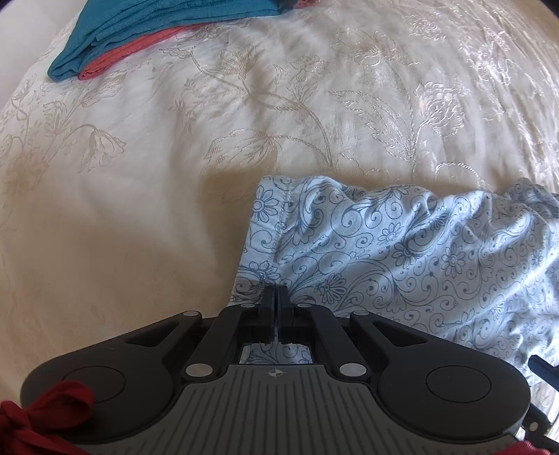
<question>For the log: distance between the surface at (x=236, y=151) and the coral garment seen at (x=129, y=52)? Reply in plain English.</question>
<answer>Taking depth into account, the surface at (x=236, y=151) and the coral garment seen at (x=129, y=52) are 20.7cm apart.</answer>
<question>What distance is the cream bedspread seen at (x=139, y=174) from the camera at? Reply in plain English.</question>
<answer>By my estimate, the cream bedspread seen at (x=139, y=174) is 17.2cm from the camera.</answer>
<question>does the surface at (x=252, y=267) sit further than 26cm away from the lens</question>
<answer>no</answer>
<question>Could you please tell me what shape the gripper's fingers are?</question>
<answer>They are slim, straight and narrow, standing upright side by side.</answer>
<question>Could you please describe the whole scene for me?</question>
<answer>A black gripper reaches over a crumpled light blue cloth printed with flowers and swirls, which lies on a cream cover with a raised floral pattern. At the top left, a teal folded cloth rests over a coral-red one. A bit of red fabric is also visible in the bottom left corner.</answer>
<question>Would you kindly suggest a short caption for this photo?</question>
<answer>Gripper over patterned blue fabric on a bed</answer>
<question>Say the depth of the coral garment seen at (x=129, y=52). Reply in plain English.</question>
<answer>Measured from the camera, the coral garment seen at (x=129, y=52) is 20.7cm away.</answer>
